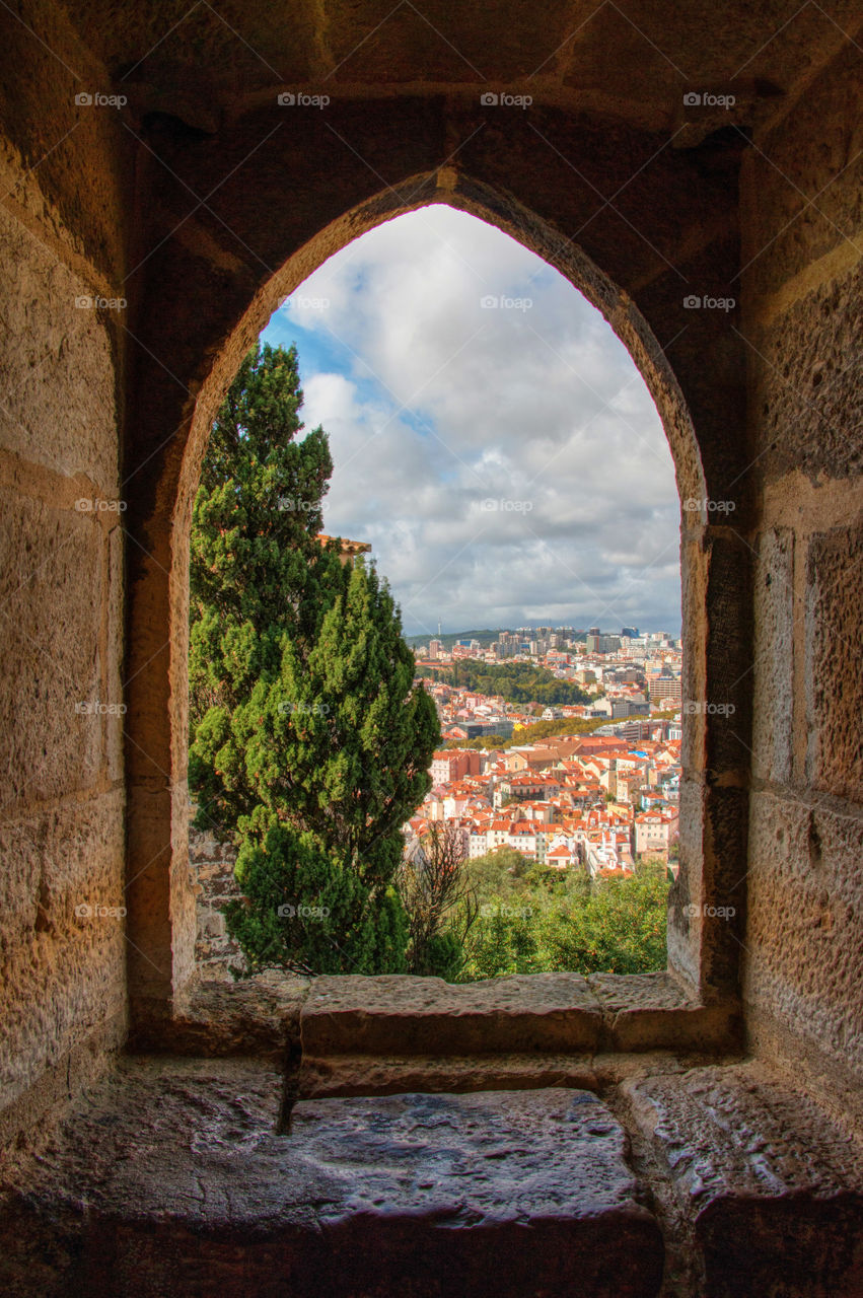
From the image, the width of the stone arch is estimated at 116 cm.
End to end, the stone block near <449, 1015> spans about 53 cm.
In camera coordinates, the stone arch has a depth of 156 cm.
